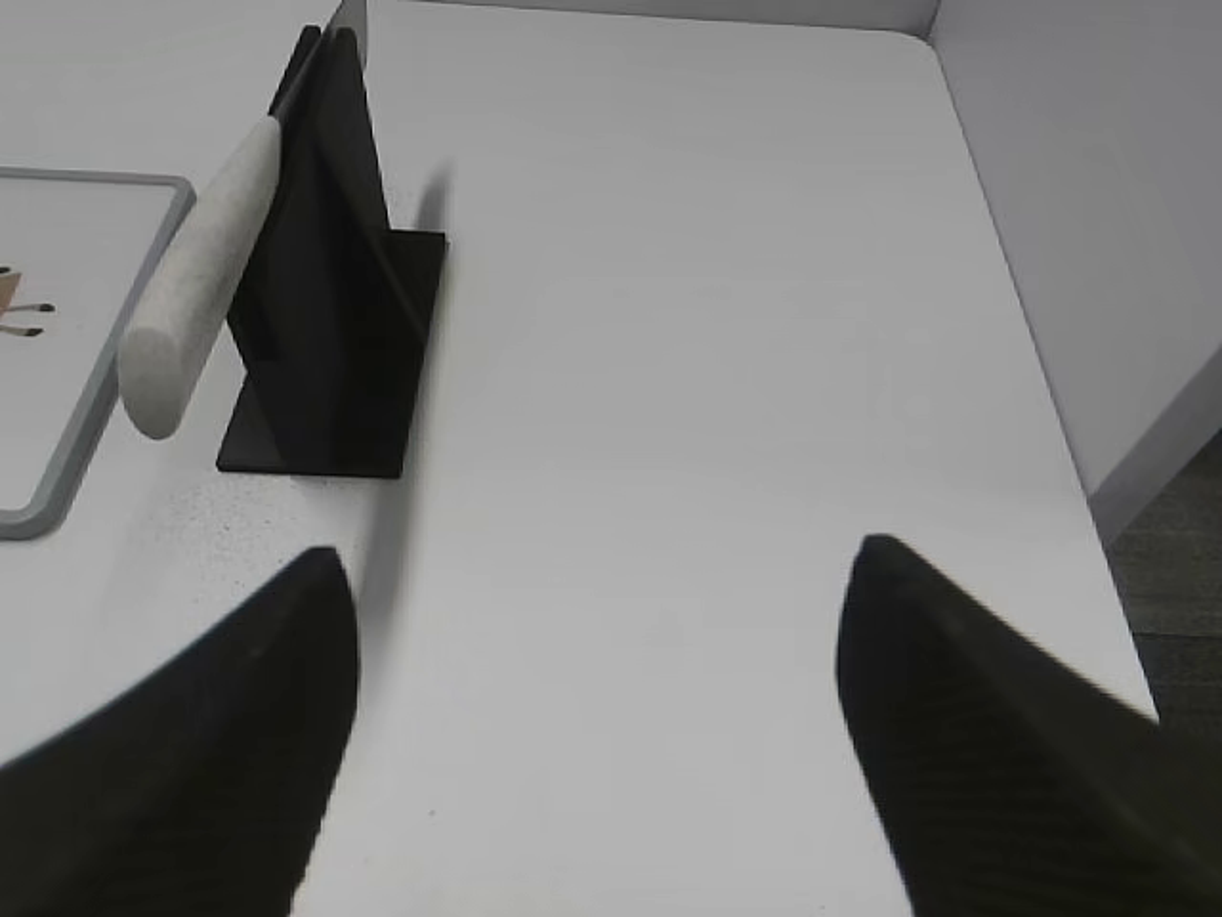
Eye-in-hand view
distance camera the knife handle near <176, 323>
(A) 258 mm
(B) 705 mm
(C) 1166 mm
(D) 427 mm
A
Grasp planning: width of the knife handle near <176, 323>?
23 mm
